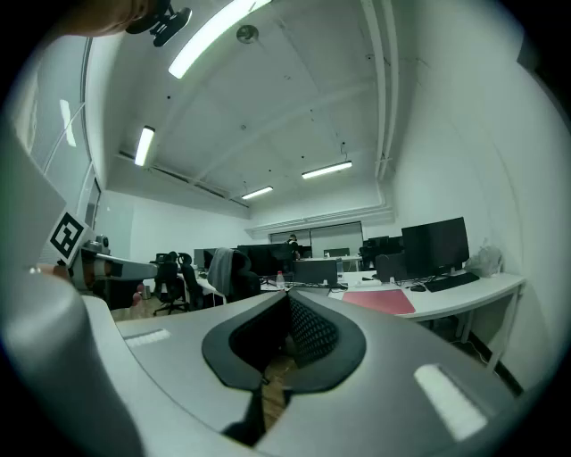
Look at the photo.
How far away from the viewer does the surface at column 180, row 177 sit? 3.5 metres.
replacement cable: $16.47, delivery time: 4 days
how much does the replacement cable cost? $16.47
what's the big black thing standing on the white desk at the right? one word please monitor
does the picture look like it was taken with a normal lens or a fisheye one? a fisheye lens
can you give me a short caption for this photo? wide-angle view of an office with desks and computers
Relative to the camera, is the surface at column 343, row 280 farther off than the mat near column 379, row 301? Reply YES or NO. YES.
